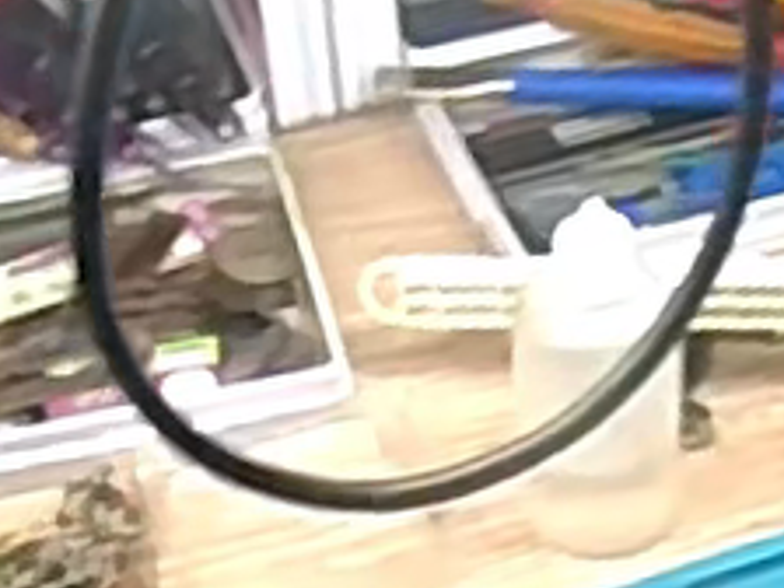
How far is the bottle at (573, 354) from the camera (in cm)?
44.2
